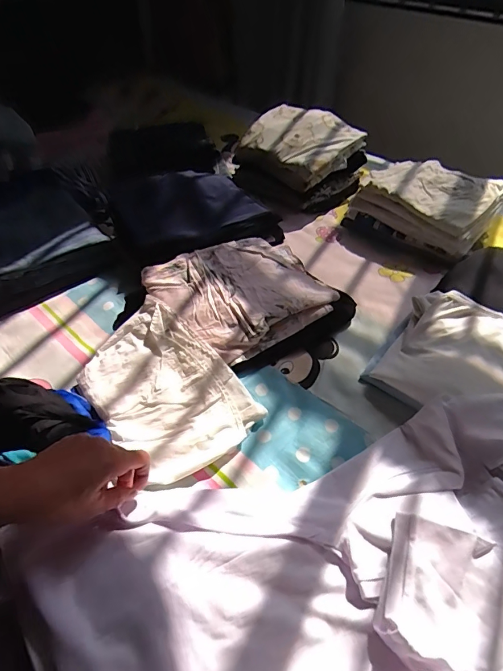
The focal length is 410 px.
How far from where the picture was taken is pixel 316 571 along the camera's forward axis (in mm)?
489

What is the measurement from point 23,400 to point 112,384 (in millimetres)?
140

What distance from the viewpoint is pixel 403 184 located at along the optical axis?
3.268ft

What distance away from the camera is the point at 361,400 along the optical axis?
68.4 centimetres

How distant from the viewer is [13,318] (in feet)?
2.740

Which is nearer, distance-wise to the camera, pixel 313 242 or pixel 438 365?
pixel 438 365

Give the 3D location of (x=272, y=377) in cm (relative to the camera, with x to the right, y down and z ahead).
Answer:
(3.7, 7.3, 72.0)

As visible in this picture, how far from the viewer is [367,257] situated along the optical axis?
0.976 metres

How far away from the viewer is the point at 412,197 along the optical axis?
930mm

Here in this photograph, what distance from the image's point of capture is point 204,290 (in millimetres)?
764

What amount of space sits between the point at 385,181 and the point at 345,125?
0.815 ft

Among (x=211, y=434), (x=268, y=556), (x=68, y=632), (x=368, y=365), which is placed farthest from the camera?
(x=368, y=365)

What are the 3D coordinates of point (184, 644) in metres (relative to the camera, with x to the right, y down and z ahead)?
(-0.063, 0.290, 0.390)

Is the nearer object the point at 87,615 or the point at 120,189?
the point at 87,615

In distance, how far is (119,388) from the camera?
686mm

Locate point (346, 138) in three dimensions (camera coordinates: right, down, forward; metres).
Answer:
(0.250, -0.518, 1.093)

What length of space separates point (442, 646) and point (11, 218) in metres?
1.164

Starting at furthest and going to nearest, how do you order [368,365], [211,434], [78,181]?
[78,181] > [368,365] > [211,434]

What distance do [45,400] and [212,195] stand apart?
24.02 inches

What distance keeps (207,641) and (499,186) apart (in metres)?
1.073

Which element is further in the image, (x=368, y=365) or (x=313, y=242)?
(x=313, y=242)

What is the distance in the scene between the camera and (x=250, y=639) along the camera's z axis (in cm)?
42.8

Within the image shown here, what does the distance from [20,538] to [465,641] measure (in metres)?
0.476
